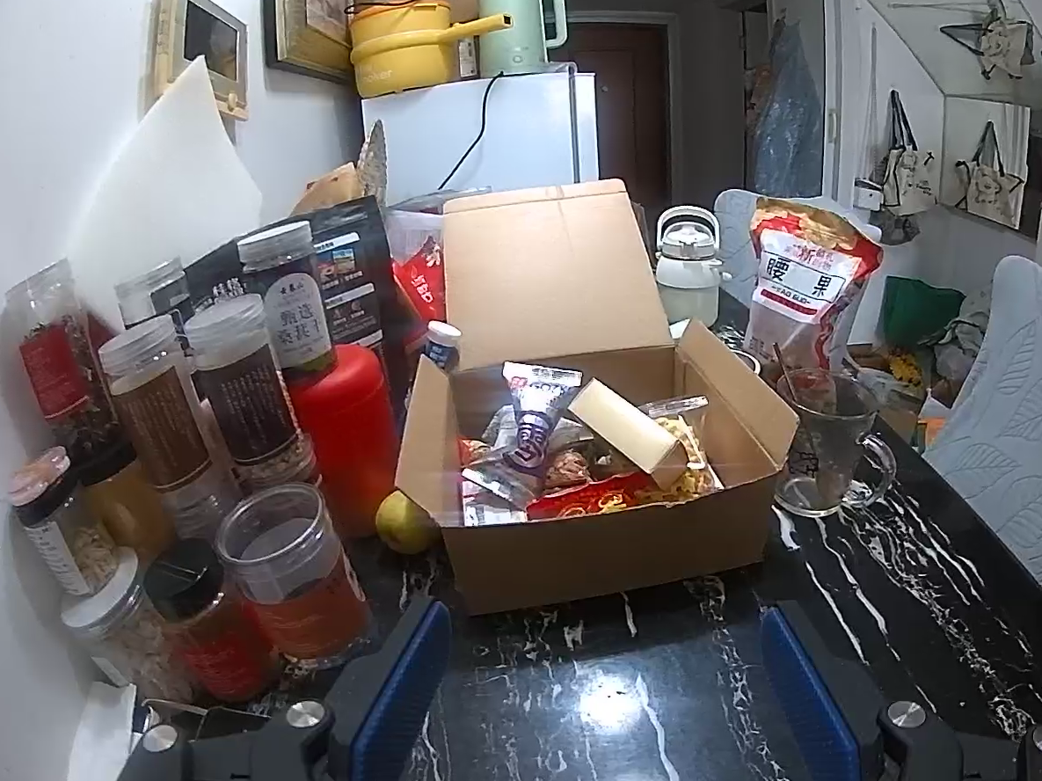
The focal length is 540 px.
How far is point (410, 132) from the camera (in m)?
0.94
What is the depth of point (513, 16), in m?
0.84
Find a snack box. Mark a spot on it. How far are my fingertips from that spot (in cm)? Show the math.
Where the fingertips would meet: pixel (598, 602), depth ~ 13.1 cm
Snack box: pixel (550, 281), depth ~ 55.9 cm
Ahead = object depth - fingertip depth = 55.9 - 13.1 = 42.8 cm
Right of the fingertips ~ -5.2 cm
Down from the fingertips ~ -22.9 cm
Straight-line distance = sqrt(ahead**2 + right**2 + down**2) = sqrt(42.8**2 + (-5.2)**2 + (-22.9)**2) = 48.8 cm
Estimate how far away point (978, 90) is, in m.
1.56
